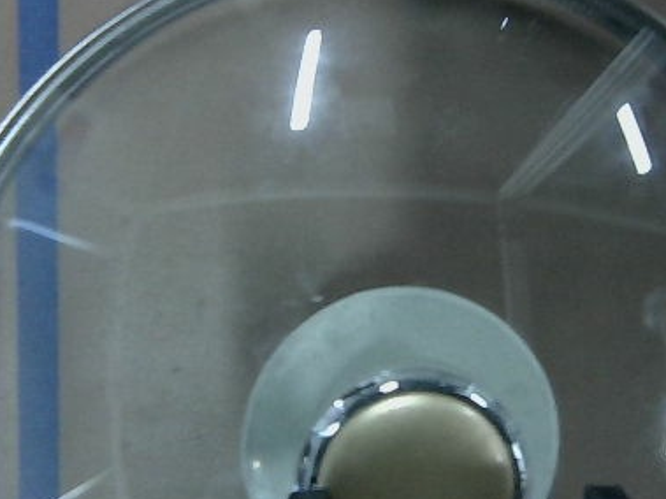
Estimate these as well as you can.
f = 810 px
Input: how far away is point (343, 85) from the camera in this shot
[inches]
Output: Approx. 8.4 in
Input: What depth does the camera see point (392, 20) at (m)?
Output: Approx. 0.211 m
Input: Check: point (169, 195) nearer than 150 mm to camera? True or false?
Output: False
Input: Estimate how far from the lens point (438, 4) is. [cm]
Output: Approx. 21.0 cm
